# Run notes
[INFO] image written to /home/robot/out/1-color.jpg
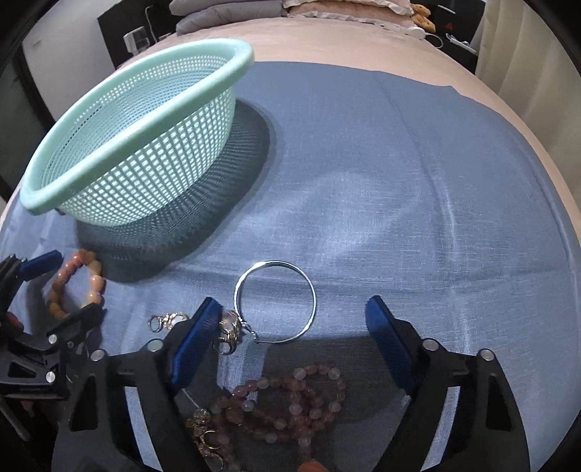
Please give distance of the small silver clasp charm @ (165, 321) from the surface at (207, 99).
approx. 11.6 cm

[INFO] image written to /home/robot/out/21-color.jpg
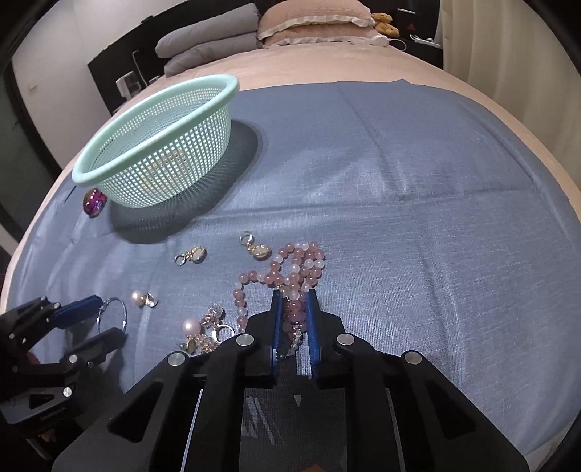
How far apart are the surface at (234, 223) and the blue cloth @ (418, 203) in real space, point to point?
approx. 14.5 cm

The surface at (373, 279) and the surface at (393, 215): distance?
approx. 5.5 cm

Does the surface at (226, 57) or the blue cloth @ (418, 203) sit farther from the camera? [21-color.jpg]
the surface at (226, 57)

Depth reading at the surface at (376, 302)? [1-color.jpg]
approx. 9.8 cm

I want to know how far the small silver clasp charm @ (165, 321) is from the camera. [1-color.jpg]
approx. 10.6 cm

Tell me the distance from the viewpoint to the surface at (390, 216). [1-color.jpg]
approx. 12.8 cm

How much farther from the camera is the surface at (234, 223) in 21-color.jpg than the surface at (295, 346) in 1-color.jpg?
6.9 cm

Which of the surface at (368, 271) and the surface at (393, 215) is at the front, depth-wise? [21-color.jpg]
the surface at (368, 271)

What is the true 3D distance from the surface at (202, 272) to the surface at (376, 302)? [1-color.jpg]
approx. 9.4 cm

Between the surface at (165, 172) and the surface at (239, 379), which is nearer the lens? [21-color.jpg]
the surface at (239, 379)

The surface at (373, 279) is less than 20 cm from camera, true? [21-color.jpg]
yes

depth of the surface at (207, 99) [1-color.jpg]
approx. 7.8 cm

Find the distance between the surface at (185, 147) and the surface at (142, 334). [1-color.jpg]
approx. 10.9 cm

